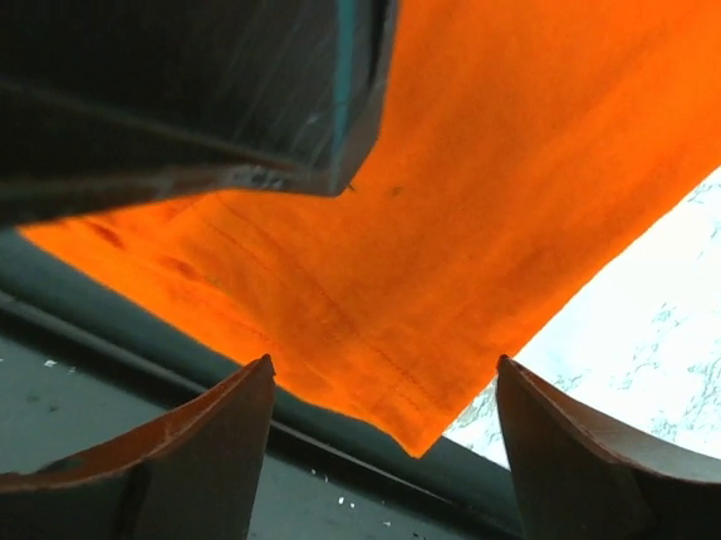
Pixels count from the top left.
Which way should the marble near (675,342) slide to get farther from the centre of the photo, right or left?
right

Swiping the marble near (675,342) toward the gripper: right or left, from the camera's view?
left

